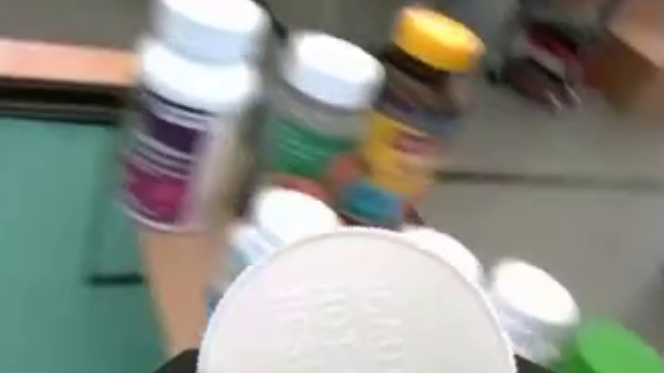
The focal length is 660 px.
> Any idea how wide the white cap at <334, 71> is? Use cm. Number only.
5.2
